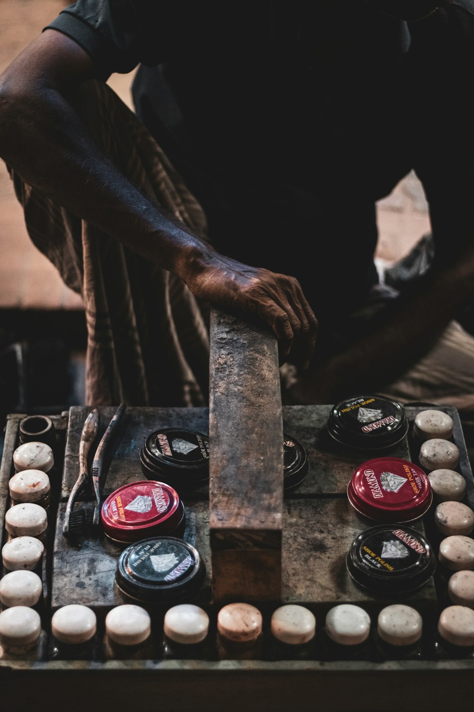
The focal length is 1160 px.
Before I do anything, I need to know how wide the wooden plank is.
roughly 6.0 cm

Could you estimate how far the red shoe polish tin near (390,491) is from the camera?
roughly 107.7 cm

how far between the wooden plank near (245,461) and the shoe polish tin near (160,570)
roughly 12.2 cm

More than 14 cm wide: is that true of the red shoe polish tin near (390,491)? (yes/no)
no

I'd like to know the width of the shoe polish tin near (160,570).
roughly 7.7 cm

